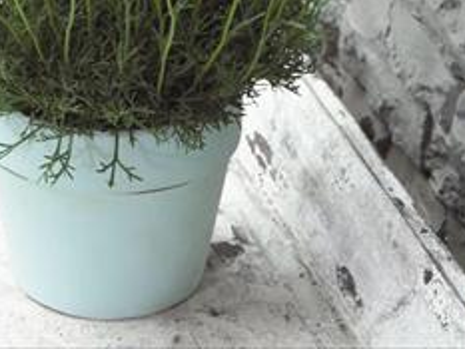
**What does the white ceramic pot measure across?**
Approximately 12 cm

